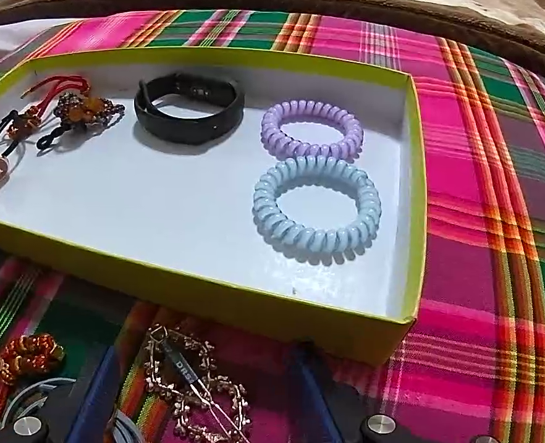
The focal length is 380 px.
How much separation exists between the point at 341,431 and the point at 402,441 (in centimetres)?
1.4

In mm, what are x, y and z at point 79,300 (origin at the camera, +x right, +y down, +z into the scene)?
(-76, 31, 135)

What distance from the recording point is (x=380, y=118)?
0.204m

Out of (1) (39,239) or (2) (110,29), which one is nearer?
(1) (39,239)

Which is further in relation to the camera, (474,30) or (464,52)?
(474,30)

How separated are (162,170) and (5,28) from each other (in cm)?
62.6

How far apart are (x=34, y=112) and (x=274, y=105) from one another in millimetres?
159

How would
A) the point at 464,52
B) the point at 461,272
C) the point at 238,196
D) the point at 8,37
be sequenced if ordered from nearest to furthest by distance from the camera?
1. the point at 461,272
2. the point at 238,196
3. the point at 464,52
4. the point at 8,37

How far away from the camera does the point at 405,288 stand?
11.5 cm

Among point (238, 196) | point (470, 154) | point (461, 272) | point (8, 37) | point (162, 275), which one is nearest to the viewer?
point (162, 275)

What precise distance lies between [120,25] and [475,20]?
0.425 meters

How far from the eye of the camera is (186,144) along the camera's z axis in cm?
19.3

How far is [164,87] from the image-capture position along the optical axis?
22.2 centimetres

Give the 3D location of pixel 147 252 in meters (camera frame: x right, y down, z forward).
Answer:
(-0.051, 0.012, 0.150)

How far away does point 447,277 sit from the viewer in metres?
0.144

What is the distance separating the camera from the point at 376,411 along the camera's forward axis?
0.363 feet

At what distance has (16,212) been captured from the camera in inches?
6.51

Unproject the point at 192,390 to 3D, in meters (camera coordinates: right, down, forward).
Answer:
(-0.025, 0.055, 0.113)

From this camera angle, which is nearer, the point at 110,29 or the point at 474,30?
the point at 110,29

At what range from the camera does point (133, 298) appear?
0.136m

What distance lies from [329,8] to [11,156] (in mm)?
403

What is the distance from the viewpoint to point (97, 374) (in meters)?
0.087

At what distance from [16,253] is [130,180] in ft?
0.215
